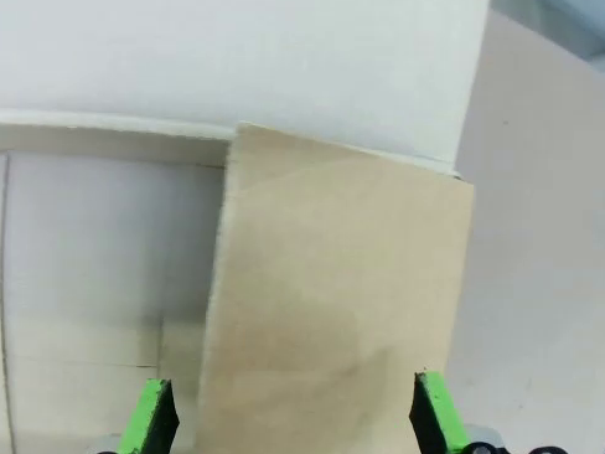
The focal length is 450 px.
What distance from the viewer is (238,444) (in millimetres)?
132

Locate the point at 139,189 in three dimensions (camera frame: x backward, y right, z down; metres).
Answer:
(-0.244, -0.092, -0.022)

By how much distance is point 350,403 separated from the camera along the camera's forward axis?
0.160 metres

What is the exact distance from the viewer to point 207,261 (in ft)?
0.846

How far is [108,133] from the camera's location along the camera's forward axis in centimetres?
15.4

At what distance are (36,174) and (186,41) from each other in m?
0.138

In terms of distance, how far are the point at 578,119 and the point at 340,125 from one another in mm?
307

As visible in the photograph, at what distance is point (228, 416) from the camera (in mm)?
129

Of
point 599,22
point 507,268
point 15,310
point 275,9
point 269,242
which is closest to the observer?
point 269,242

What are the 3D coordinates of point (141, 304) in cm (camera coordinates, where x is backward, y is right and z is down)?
(-24.8, -9.4, 4.5)

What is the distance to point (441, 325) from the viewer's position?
0.613 ft

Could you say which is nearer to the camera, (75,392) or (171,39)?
(171,39)

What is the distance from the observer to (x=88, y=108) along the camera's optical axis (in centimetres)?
14.4

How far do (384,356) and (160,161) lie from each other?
162 mm

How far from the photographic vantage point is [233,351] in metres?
0.128

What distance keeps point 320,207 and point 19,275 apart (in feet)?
0.626

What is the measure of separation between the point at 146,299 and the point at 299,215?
0.151 m

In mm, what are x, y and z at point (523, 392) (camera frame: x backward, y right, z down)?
(-355, 203, 146)

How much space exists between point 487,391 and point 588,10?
1.507 metres

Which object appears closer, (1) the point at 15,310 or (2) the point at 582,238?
(1) the point at 15,310

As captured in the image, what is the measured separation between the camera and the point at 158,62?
0.482 ft

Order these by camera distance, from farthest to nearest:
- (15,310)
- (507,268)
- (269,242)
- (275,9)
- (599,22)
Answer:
(599,22) → (507,268) → (15,310) → (275,9) → (269,242)

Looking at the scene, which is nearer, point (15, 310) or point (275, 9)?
point (275, 9)
